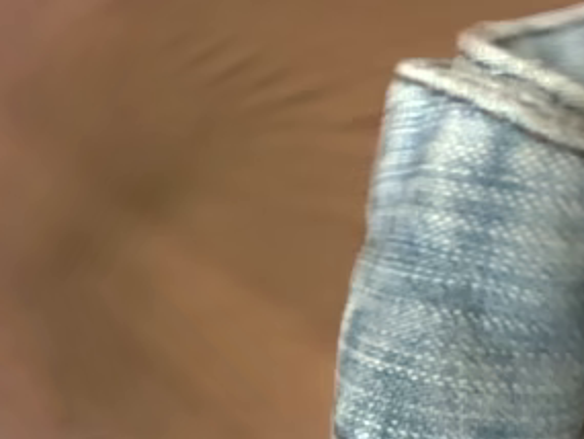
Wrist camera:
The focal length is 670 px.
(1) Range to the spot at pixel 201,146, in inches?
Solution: 16.6
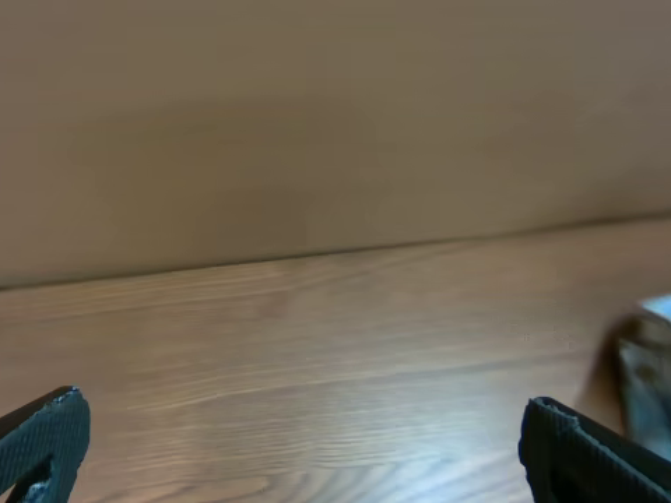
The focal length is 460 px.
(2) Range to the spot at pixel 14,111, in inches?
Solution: 12.9
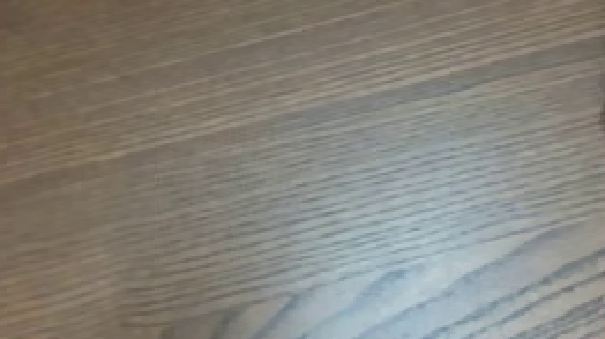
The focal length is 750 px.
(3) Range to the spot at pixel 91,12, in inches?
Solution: 15.9
